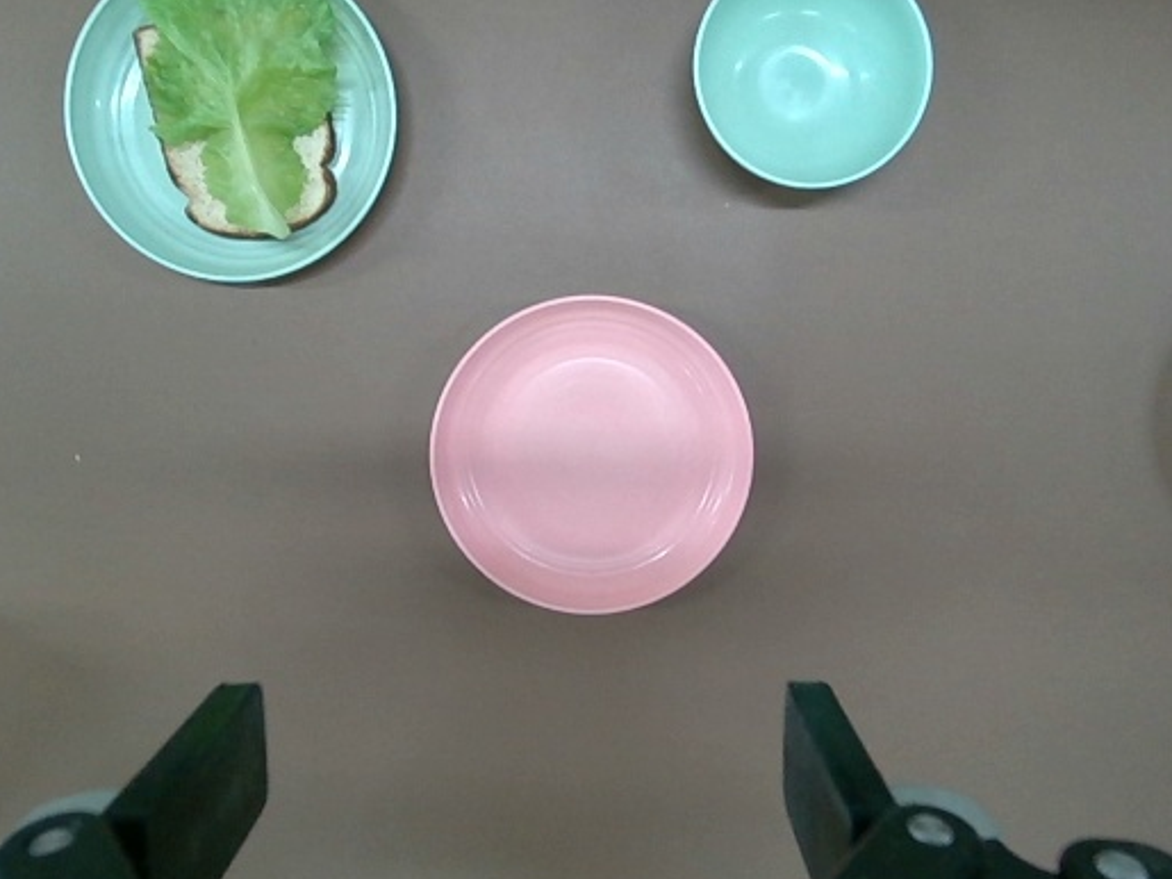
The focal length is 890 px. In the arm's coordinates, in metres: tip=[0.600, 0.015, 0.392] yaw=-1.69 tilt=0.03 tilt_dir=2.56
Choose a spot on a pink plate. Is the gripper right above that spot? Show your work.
Pink plate: at (592, 433)
Going straight down, the gripper lands at: (575, 395)
Offset right in the image ≈ 0.010 m
Offset up in the image ≈ -0.025 m
Image right, in the arm's axes = (cos(yaw), sin(yaw)) = (cos(-1.69), sin(-1.69)) = (-0.119, -0.993)
Image up, in the arm's axes = (-sin(yaw), cos(yaw)) = (0.993, -0.119)
Move = offset right × image right + offset up × image up = 0.010 × (-0.119, -0.993) + (-0.025) × (0.993, -0.119) = (-0.026, -0.007) m
Target = tip + move = (0.600, 0.015) + (-0.026, -0.007) = (0.574, 0.008) m
Length of the move = √((-0.026)² + (-0.007)²) = 0.027 m
Lined up (within 0.02 m)? 0.027 ≥ 0.02, so no
